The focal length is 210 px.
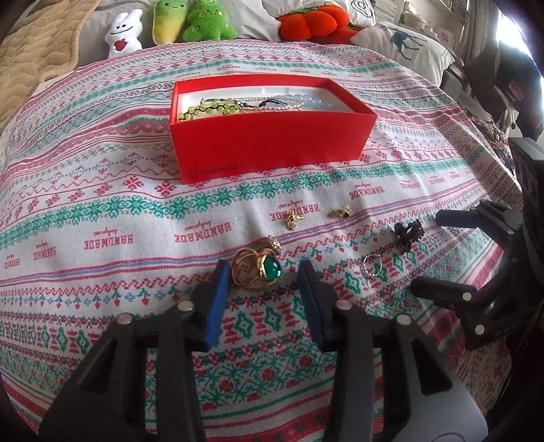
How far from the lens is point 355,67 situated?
370 mm

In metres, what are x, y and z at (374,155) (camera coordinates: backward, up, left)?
(-0.203, 0.066, -0.125)

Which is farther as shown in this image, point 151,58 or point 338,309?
point 151,58

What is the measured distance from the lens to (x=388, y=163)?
0.650 feet

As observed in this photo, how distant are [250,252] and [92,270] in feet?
0.35

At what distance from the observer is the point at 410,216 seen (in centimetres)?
16.0

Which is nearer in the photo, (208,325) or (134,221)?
(208,325)

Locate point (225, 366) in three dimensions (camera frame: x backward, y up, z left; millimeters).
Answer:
(-83, -75, 18)

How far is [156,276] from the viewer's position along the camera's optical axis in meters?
0.11

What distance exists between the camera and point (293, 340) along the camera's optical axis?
0.10m

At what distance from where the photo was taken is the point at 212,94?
17.6 centimetres

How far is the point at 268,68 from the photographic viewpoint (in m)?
0.32

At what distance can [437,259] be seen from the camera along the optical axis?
12.8 centimetres

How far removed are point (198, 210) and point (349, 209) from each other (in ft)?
0.38

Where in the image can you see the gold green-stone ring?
(258, 270)

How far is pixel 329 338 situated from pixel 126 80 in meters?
0.45

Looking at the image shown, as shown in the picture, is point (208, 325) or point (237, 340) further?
point (237, 340)

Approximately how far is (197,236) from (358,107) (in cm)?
18.9
